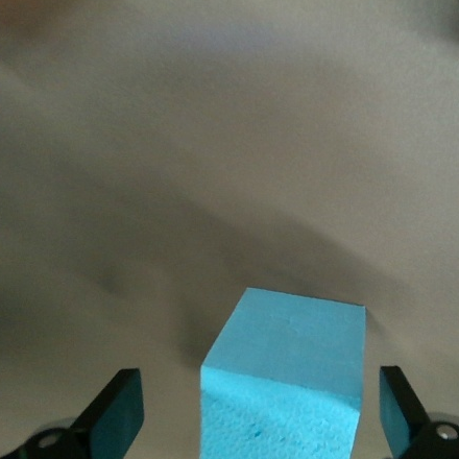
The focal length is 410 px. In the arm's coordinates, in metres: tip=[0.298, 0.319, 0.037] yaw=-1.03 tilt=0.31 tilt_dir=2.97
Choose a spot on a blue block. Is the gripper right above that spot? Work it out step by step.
Blue block: pixel (286, 381)
Spot straight below the gripper: (261, 372)
Gap right in the picture ≈ 0.015 m
Gap up in the picture ≈ 0.015 m (measured in the arm's xy plane; from this camera angle, the point appears below the landing spot)
Picture right, in the arm's axes = (cos(yaw), sin(yaw)) = (cos(-1.03), sin(-1.03)) = (0.515, -0.857)
Picture up, in the arm's axes = (-sin(yaw), cos(yaw)) = (0.857, 0.515)
Move = gap right × picture right + gap up × picture up = 0.015 × (0.515, -0.857) + 0.015 × (0.857, 0.515) = (0.021, -0.005) m
Goal = tip + move = (0.298, 0.319) + (0.021, -0.005) = (0.319, 0.314) m
Distance to move = √(0.021² + (-0.005)²) = 0.022 m
Lined up (within 0.02 m)? 0.022 ≥ 0.02, so no
